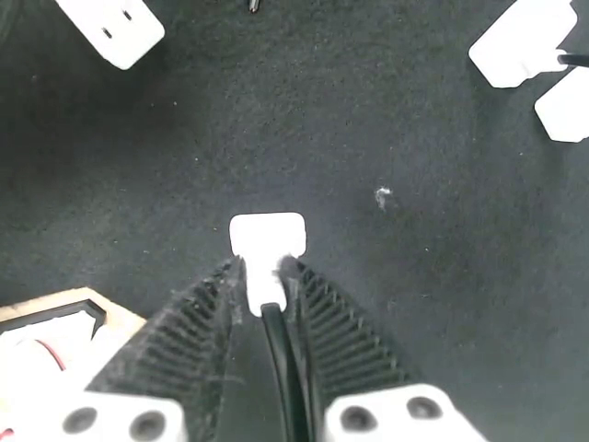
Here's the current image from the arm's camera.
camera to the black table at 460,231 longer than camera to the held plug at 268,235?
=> yes
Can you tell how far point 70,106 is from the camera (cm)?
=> Around 21 cm.
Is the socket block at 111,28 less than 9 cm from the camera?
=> no
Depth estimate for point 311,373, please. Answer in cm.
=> That's 9 cm.
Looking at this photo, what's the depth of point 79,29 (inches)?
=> Somewhere near 8 in.
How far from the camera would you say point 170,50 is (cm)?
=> Estimated at 21 cm.
